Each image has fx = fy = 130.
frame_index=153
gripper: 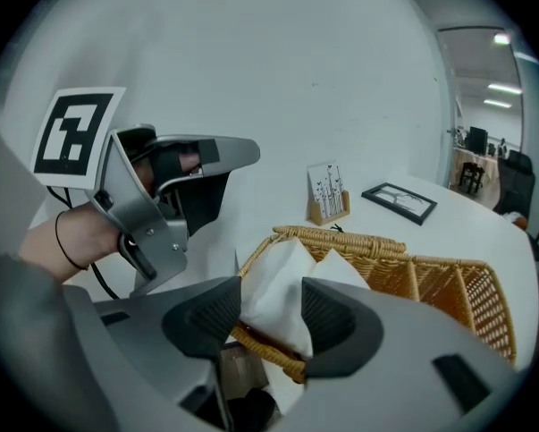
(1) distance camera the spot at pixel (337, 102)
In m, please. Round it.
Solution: 0.23m.
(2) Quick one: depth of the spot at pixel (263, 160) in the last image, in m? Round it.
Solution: 0.25m.
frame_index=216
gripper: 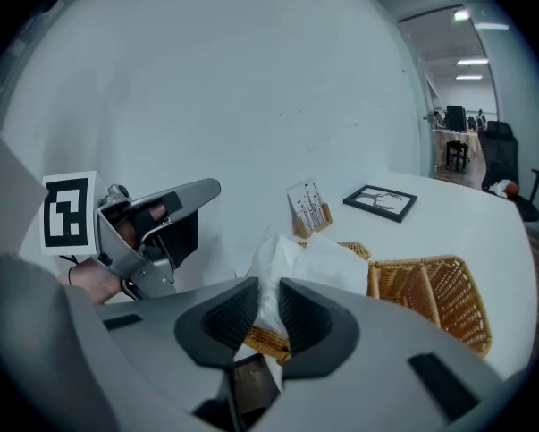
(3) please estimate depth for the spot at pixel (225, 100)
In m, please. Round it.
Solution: 0.21m.
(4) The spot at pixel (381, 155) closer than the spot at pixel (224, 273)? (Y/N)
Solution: N.
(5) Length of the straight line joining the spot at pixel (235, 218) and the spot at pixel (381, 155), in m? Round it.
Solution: 0.64m.
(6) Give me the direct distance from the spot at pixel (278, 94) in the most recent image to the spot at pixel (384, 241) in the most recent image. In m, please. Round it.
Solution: 0.42m.
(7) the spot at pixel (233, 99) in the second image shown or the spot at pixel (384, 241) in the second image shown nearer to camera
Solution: The spot at pixel (233, 99) in the second image shown.
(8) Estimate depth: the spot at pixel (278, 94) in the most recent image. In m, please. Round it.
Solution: 0.24m.
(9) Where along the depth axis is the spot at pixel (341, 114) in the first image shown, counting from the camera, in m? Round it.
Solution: 0.25m.
